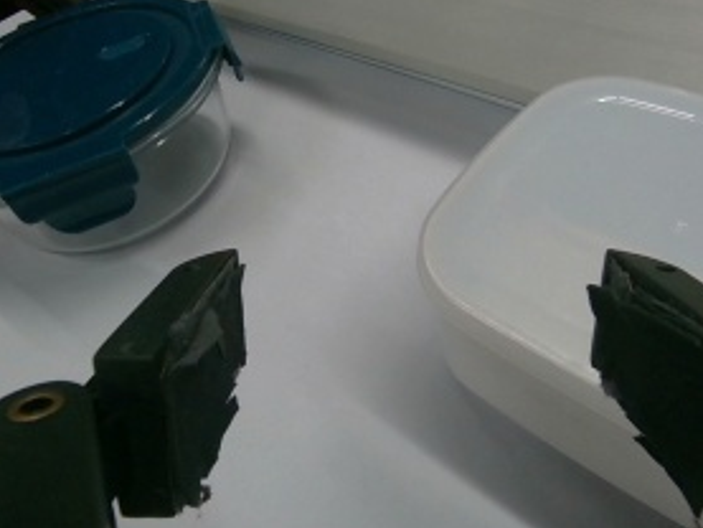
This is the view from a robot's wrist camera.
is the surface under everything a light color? yes, it's a pale whitish surface.
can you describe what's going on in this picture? two dark gripper fingers with ragged tips reach in over a pale surface. on the left there's a clear round container with a blue lid, and on the right there's a white container with rounded corners. the gripper isn't holding anything between its fingers.
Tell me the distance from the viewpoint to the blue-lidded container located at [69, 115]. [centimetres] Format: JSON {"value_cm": 24.0}
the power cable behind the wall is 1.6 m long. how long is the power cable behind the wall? 1.6 m
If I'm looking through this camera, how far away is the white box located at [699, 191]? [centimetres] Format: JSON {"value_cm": 18.5}
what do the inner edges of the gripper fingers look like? they look rough and ragged, with torn dark material.
